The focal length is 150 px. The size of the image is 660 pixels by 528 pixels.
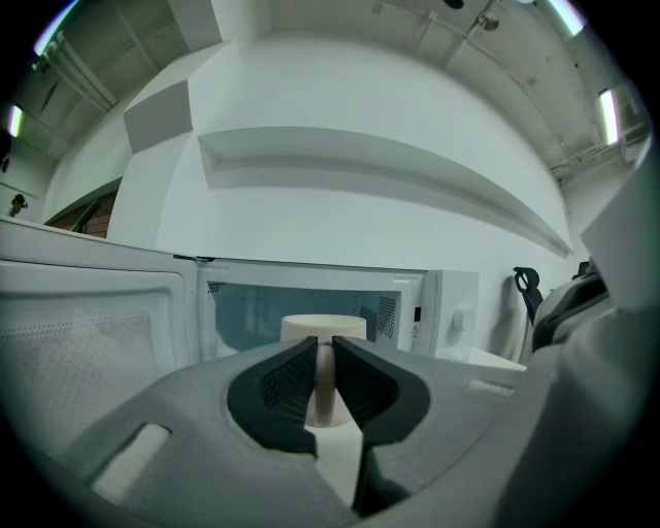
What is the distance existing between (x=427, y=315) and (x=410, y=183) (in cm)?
64.9

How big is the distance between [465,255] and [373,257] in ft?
1.691

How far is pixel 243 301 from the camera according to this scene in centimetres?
36.9

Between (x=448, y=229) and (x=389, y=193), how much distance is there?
340 mm

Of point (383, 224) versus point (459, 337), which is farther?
point (383, 224)

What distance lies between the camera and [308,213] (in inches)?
22.00

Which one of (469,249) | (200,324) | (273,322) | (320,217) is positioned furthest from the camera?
(469,249)

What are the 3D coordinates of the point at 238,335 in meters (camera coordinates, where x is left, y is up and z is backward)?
(0.215, -0.183, -0.330)

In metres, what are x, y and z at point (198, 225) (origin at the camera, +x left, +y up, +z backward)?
(0.491, 0.138, -0.490)

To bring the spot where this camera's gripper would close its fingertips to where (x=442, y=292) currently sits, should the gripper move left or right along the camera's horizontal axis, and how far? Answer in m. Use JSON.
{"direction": "right", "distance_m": 0.152}

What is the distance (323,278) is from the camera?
0.654 ft

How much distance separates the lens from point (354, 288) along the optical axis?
203 mm

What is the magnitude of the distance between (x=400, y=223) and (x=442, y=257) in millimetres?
259

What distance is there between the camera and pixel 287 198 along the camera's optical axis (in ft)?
1.824

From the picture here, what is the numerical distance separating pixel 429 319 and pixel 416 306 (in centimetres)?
2.7

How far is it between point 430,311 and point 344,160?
0.642 metres

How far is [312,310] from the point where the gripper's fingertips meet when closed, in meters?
0.361

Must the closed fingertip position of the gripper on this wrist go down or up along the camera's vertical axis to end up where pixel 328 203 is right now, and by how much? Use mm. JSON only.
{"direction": "up", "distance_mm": 273}

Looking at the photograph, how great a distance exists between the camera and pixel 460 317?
0.176 meters

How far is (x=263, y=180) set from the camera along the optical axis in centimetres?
55.2

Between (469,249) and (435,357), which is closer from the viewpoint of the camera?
(435,357)

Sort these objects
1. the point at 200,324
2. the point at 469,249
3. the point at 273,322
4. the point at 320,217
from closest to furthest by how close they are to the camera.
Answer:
1. the point at 200,324
2. the point at 273,322
3. the point at 320,217
4. the point at 469,249

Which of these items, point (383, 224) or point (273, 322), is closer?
point (273, 322)

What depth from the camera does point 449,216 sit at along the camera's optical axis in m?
0.626

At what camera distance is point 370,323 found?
12.11 inches

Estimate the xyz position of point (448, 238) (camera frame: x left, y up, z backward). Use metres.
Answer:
(-0.568, 0.105, -0.615)

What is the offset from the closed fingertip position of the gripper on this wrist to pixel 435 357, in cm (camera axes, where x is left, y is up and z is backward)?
(-14.9, -8.5, -6.5)
